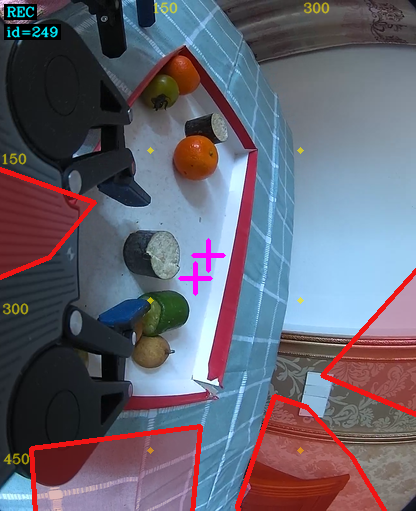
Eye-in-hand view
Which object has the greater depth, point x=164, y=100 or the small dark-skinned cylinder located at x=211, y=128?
small dark-skinned cylinder located at x=211, y=128
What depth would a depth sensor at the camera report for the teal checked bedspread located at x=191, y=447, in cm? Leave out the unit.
23.7
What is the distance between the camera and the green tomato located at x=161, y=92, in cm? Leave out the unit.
16.7
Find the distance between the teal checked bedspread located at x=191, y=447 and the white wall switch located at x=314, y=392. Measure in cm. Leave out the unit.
56.6
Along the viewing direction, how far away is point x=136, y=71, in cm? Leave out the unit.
17.4
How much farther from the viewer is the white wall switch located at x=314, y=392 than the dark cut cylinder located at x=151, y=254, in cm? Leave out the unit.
45.5
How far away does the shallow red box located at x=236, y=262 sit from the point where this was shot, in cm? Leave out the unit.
26.5
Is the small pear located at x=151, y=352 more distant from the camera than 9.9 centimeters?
yes
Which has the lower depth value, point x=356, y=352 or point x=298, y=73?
point x=356, y=352
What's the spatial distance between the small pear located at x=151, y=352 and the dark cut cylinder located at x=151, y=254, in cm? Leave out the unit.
7.2
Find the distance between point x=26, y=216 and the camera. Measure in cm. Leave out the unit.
4.0
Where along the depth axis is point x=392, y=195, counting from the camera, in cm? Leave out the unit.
60.6
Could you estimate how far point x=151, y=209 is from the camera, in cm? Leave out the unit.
19.8
